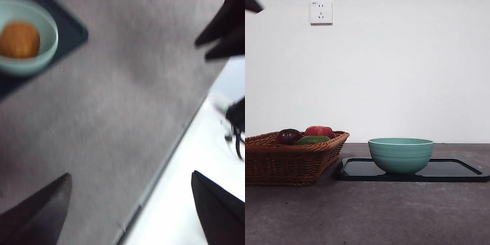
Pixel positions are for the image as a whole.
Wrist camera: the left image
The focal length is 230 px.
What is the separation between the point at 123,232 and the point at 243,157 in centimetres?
29.7

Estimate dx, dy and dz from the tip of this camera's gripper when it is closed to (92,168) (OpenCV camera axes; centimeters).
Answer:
(-5.1, 3.9, 22.5)

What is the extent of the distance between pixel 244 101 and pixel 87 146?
320 millimetres

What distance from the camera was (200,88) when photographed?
0.521 metres

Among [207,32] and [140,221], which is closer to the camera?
[207,32]

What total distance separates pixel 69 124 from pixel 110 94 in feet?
0.329

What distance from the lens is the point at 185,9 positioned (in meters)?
0.650

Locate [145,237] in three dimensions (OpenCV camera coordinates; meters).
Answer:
(0.033, 0.164, 0.331)

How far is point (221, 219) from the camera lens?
0.285 feet

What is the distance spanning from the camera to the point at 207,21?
66.6 centimetres

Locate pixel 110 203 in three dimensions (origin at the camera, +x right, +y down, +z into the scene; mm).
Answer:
(-17, 116, 334)

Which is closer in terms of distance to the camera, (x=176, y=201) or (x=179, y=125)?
(x=176, y=201)

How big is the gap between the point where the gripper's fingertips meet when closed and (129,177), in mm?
246

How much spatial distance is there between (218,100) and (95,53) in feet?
0.963

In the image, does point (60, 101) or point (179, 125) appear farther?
point (179, 125)

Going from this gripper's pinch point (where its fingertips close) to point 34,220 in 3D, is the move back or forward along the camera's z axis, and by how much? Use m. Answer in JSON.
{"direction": "back", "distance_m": 0.037}

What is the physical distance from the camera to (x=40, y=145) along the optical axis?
0.337 m

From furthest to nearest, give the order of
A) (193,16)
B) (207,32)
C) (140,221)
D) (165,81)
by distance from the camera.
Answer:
(193,16)
(165,81)
(140,221)
(207,32)

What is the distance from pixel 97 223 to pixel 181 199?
0.145 meters

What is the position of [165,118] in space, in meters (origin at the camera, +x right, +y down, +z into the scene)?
(0.082, -0.007, 0.443)

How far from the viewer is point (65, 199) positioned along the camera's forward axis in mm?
112

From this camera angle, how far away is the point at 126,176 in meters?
0.361

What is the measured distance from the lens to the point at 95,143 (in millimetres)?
368

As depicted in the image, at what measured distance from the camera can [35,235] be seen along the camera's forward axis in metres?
0.088

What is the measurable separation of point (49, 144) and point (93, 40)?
9.41 inches

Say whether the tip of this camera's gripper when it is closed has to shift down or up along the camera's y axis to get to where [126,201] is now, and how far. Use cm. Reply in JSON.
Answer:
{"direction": "down", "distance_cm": 8.8}

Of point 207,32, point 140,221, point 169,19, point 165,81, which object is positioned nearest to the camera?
point 207,32
